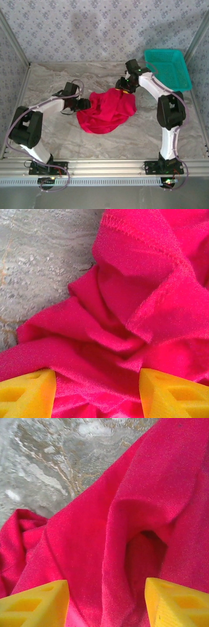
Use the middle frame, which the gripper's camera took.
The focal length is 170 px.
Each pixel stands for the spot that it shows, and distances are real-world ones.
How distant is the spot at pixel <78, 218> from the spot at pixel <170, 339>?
~10.8 centimetres
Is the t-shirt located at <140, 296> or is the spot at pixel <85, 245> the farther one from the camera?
The spot at pixel <85, 245>
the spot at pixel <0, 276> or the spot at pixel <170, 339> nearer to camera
The spot at pixel <170, 339>
